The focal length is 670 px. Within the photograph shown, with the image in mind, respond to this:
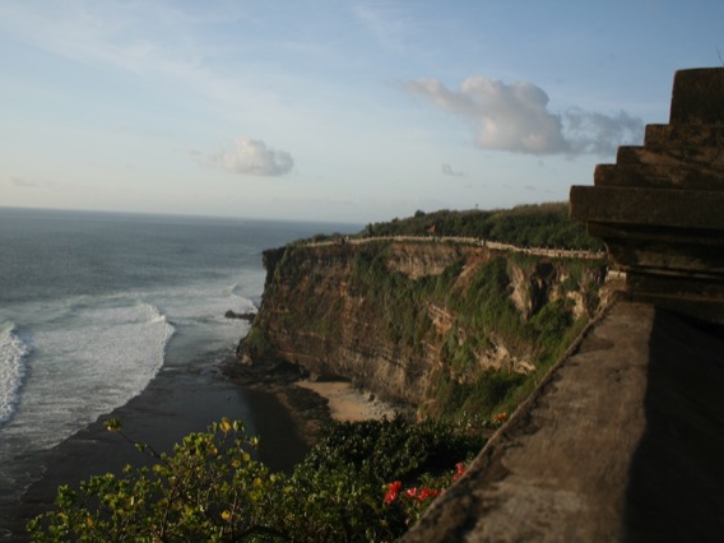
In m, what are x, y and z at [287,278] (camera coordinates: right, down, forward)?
(-5.99, 0.57, 53.99)

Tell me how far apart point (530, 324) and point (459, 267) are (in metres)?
8.92

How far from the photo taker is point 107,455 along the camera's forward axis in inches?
1205

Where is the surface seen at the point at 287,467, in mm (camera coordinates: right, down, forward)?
(-3515, 9218, 31688)

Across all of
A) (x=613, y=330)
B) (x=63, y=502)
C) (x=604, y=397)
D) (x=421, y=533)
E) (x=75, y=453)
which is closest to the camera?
(x=421, y=533)

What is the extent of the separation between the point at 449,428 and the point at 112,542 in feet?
46.1

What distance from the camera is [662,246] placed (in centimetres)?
398

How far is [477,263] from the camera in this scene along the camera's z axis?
4120 cm

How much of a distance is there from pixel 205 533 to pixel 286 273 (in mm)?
47646

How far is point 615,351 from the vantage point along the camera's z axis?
3.25m

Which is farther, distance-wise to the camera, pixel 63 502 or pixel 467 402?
pixel 467 402

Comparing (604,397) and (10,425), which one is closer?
(604,397)

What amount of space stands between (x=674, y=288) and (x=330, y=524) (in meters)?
4.90

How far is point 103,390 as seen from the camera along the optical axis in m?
39.7

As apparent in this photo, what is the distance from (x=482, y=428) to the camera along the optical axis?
2007cm

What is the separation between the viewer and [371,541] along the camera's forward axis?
25.5ft

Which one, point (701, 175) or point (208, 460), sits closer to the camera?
point (701, 175)

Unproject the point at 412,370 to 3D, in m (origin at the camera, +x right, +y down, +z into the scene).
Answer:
(3.13, 6.15, 42.04)

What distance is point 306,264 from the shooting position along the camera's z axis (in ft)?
176

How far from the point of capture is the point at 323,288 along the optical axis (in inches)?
2043

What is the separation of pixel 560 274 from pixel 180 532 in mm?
30198

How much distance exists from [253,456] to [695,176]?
102 feet

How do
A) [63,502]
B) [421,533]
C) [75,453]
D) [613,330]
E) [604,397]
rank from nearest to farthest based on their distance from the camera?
[421,533], [604,397], [613,330], [63,502], [75,453]
